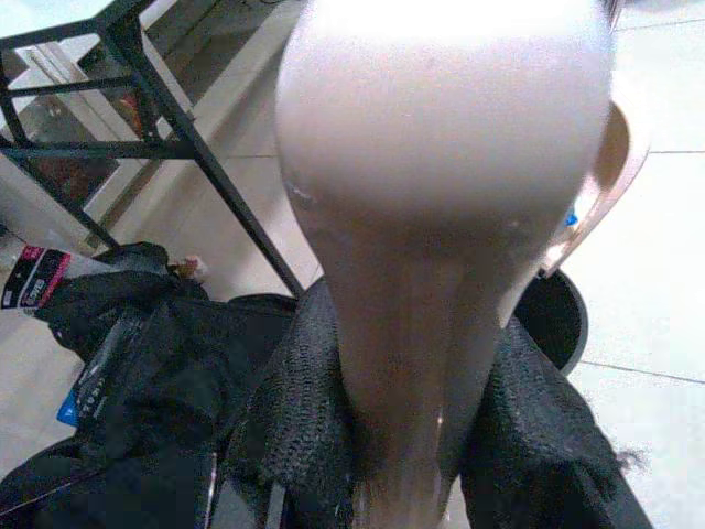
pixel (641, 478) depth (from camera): 65.1 cm
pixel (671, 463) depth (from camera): 65.0 cm
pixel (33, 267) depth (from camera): 86.8 cm
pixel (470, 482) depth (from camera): 6.5 cm
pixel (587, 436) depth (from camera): 5.7 cm
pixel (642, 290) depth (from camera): 80.9 cm
